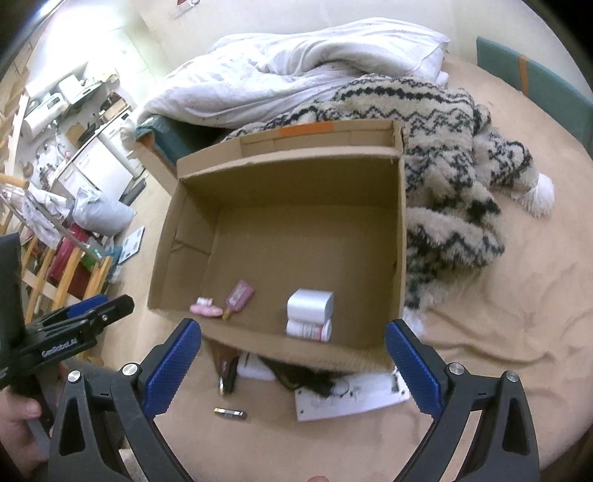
Next, the distance between the pink toy at column 205, row 308 and the cardboard box at column 289, row 208.
A. 301 mm
B. 778 mm
C. 484 mm
D. 187 mm
Answer:
D
Next, the distance between the white paper sheet at column 352, row 399 and the small white bottle at column 308, row 330.
A. 92 mm
B. 187 mm
C. 45 mm
D. 381 mm
Answer:
A
Next, the distance between the patterned fluffy blanket at column 445, row 156 and the white charger block at column 310, row 306.
A. 497 mm
B. 145 mm
C. 78 mm
D. 268 mm
Answer:
D
Next, the distance between the pink flat case at column 240, row 295 and the spot at pixel column 303, row 316.
A. 686 mm
B. 104 mm
C. 196 mm
D. 366 mm
Answer:
B
Next, the distance between the spot at pixel column 305, row 351 and the spot at pixel column 335, row 330.
A. 43 mm
B. 63 mm
Answer:
B
Next, the distance between the spot at pixel column 217, row 372 and the spot at pixel column 487, row 208.
A. 394 mm
B. 116 mm
C. 214 mm
Answer:
A
